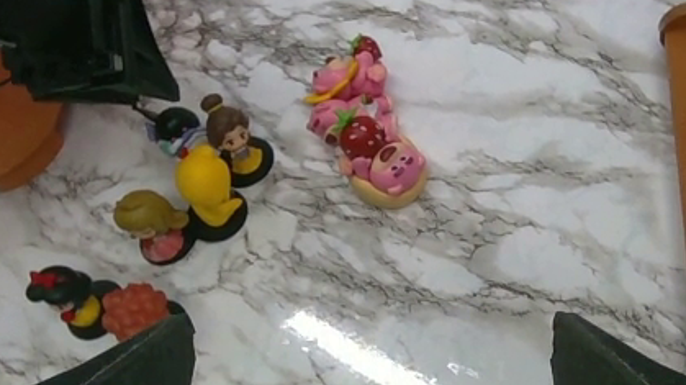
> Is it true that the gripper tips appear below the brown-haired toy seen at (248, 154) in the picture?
Yes
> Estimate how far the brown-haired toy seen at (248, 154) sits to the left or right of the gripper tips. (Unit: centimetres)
Left 10.2 cm
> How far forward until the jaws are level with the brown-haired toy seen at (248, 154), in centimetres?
28.0 cm
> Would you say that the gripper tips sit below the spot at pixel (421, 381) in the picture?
No
